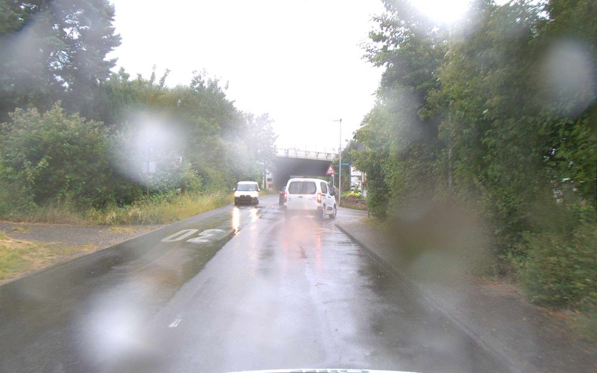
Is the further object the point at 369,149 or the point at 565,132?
the point at 369,149

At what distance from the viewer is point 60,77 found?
2549 centimetres

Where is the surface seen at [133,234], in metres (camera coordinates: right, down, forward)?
(-5.36, 1.53, 15.88)

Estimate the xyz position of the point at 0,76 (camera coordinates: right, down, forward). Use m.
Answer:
(-11.65, -3.91, 19.32)

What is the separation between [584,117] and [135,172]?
17505 millimetres

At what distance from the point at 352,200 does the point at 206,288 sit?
102 feet

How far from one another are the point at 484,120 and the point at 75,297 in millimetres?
15455

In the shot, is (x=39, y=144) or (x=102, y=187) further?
(x=102, y=187)

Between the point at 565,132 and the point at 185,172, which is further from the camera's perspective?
the point at 185,172

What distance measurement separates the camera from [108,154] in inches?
760

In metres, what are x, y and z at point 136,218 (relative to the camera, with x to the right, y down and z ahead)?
(-6.25, 1.24, 18.84)

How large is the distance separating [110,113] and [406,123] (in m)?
20.3

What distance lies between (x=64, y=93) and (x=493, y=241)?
76.9 feet

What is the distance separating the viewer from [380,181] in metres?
18.4

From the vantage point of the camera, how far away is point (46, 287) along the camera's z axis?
676 inches

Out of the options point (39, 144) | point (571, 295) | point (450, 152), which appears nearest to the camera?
point (571, 295)

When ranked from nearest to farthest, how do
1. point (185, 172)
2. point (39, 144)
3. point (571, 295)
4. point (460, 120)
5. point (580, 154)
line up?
point (571, 295), point (580, 154), point (460, 120), point (39, 144), point (185, 172)

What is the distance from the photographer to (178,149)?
1161 inches

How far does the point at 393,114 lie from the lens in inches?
454

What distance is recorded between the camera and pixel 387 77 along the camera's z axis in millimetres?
11408

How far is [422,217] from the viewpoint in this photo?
1231 cm

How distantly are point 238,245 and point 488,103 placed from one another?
759 centimetres

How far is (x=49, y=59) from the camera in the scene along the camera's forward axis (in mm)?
20229
